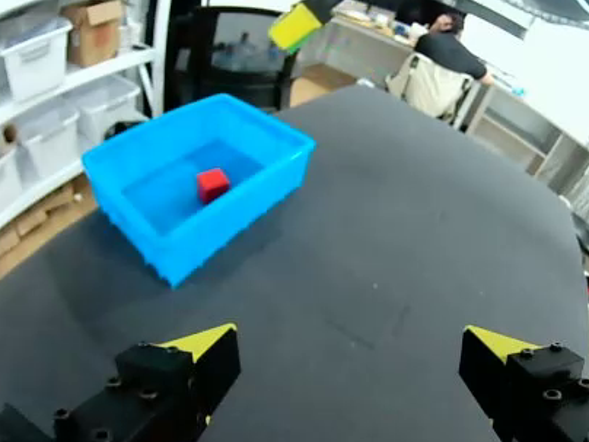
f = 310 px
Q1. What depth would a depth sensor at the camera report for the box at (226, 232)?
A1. ~30.8 centimetres

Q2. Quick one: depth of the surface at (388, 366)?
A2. ~25.2 centimetres

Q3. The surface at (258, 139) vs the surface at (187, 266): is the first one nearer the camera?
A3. No

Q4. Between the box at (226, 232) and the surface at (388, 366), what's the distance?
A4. ~20.4 centimetres

